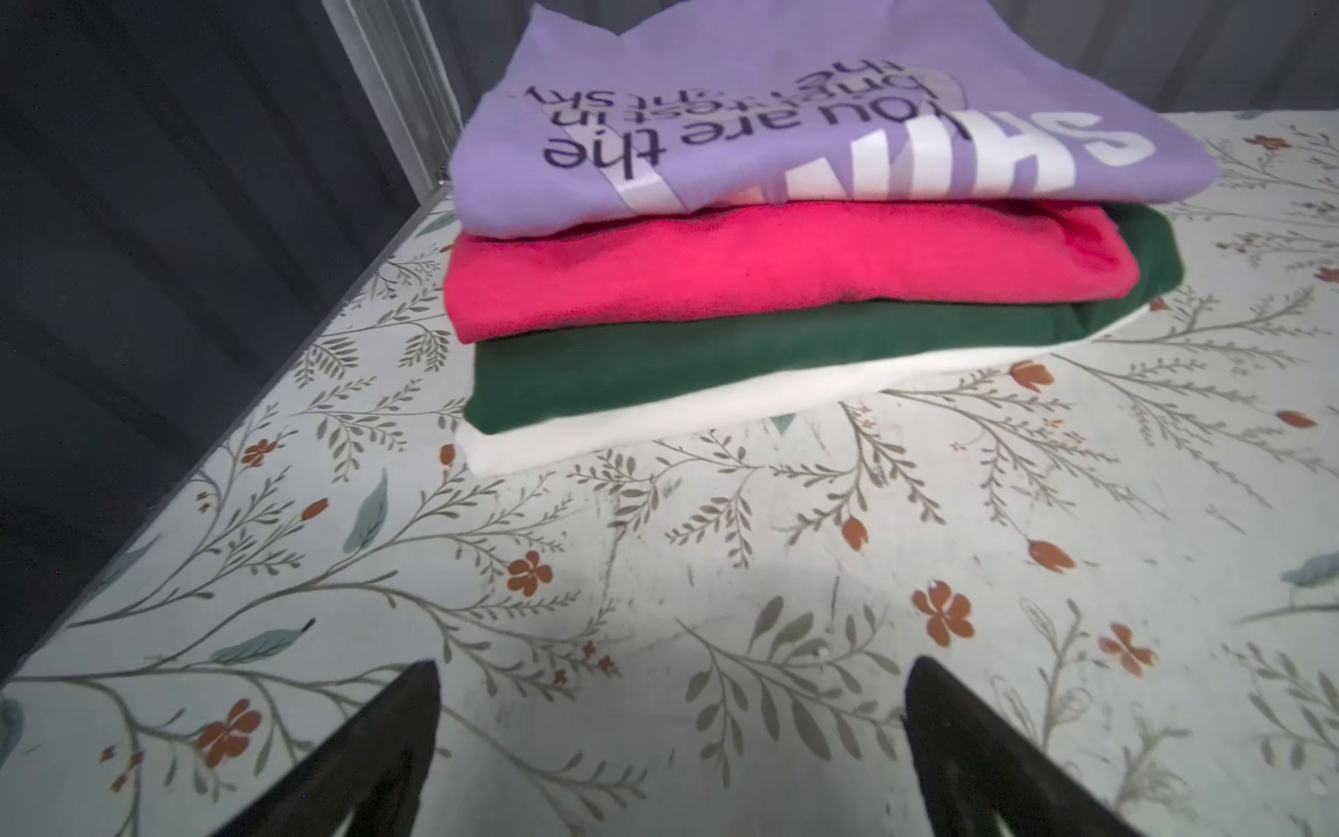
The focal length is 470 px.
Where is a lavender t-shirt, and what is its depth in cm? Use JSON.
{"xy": [886, 117], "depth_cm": 13.3}
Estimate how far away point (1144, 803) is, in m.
0.11
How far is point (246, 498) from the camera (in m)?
0.18
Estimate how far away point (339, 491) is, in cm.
18.2
